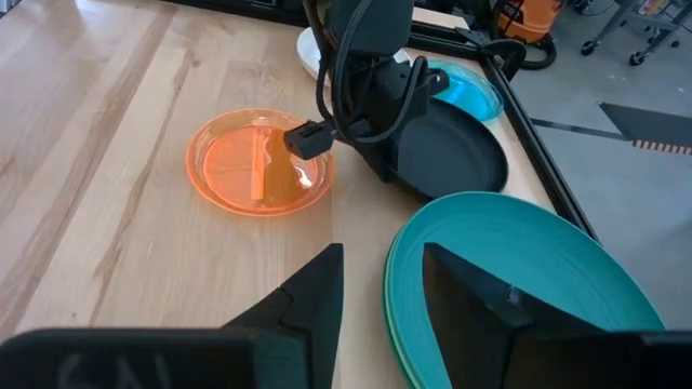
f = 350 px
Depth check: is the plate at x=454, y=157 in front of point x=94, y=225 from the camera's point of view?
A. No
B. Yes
A
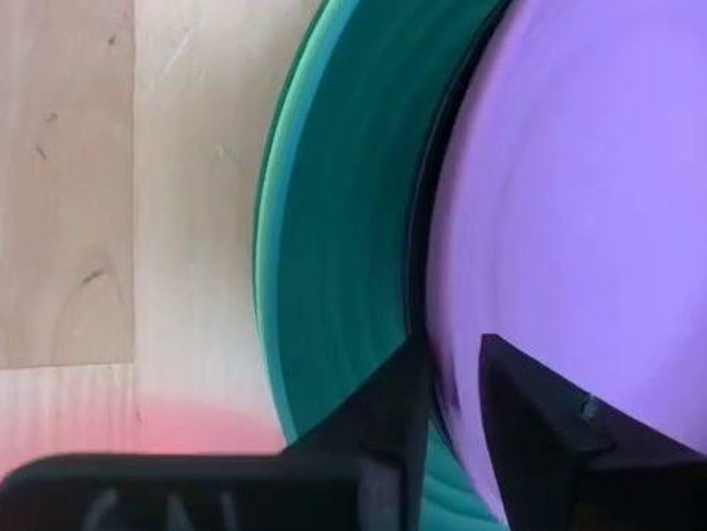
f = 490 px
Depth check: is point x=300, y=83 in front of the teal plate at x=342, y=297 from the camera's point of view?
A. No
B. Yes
B
